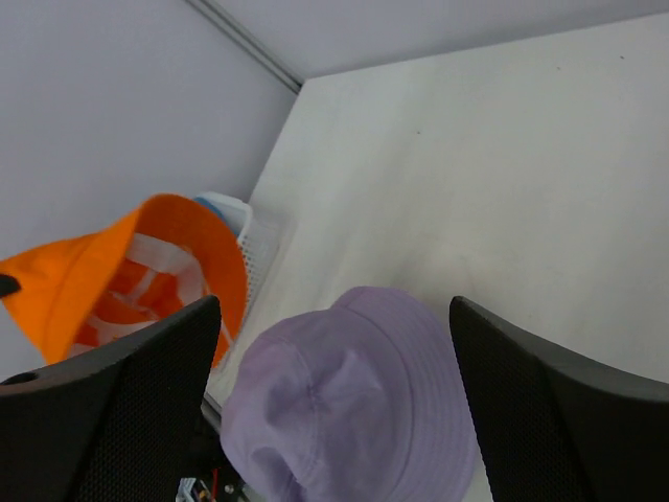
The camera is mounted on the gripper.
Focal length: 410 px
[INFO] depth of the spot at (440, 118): 24.7 inches
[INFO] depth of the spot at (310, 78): 37.3 inches
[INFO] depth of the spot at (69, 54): 27.7 inches
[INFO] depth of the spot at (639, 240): 15.5 inches
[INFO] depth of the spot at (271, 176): 35.7 inches
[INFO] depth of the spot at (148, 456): 3.7 inches
